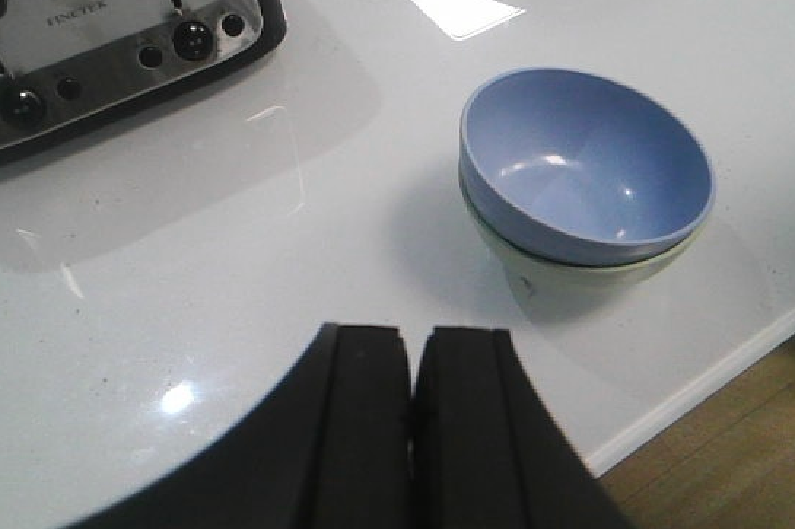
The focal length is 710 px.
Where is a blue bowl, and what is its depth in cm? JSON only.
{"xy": [585, 175], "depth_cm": 42.9}
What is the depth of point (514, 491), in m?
0.078
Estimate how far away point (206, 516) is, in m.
0.069
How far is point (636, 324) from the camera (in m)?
0.389
